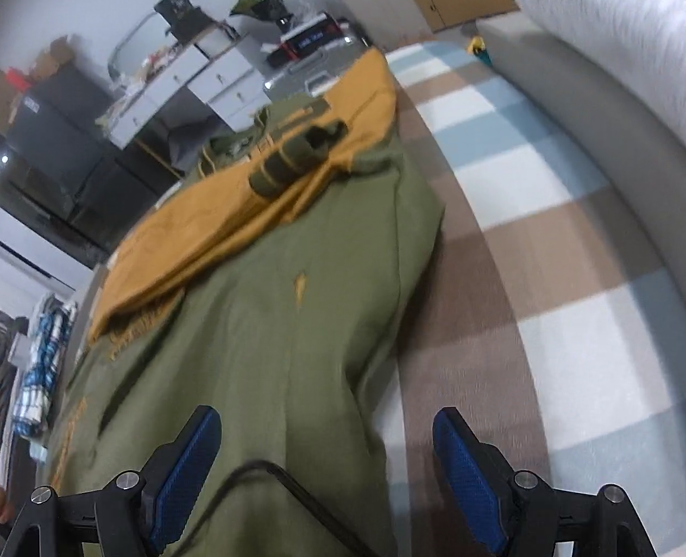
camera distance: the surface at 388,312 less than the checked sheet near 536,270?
yes
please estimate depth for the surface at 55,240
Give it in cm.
203.0 cm
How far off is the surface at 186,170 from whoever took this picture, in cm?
179.9 cm
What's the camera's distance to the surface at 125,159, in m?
1.659 m
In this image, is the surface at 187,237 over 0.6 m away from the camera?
no
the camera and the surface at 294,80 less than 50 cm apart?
no
